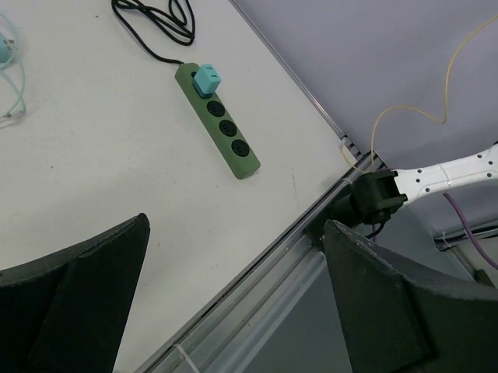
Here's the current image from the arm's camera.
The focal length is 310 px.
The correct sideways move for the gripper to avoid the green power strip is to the right.
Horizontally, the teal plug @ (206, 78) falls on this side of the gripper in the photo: left
